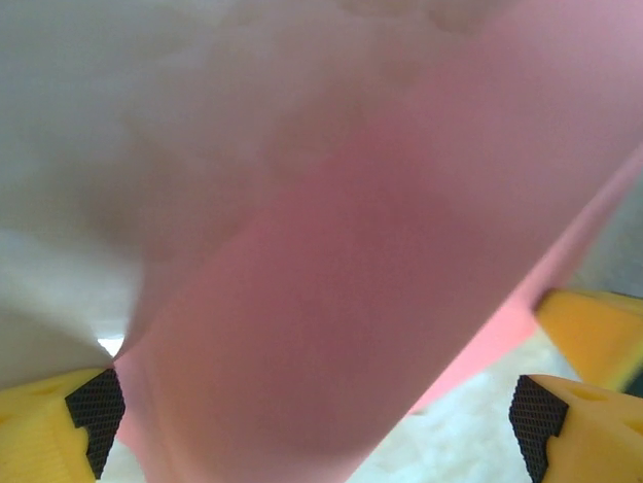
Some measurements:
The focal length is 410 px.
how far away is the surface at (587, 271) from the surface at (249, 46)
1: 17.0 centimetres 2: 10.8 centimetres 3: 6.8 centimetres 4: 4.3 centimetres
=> 1: 17.0 centimetres
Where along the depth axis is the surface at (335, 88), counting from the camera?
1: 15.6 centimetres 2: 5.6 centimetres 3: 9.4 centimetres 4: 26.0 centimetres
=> 3: 9.4 centimetres
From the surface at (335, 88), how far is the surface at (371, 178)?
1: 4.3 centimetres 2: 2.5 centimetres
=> 2: 2.5 centimetres
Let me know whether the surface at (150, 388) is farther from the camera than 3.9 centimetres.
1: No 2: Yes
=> 2: Yes
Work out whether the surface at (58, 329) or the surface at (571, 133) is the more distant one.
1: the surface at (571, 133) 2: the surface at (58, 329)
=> 1: the surface at (571, 133)
